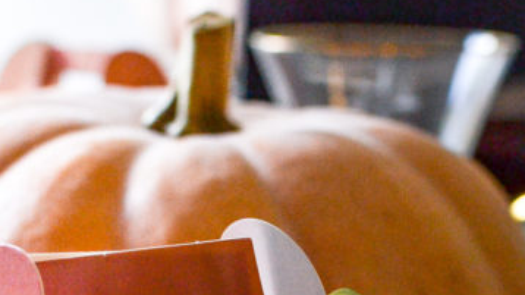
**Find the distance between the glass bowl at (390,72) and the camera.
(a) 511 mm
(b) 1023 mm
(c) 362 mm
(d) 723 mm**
b

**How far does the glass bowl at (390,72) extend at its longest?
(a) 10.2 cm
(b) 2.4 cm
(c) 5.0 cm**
a

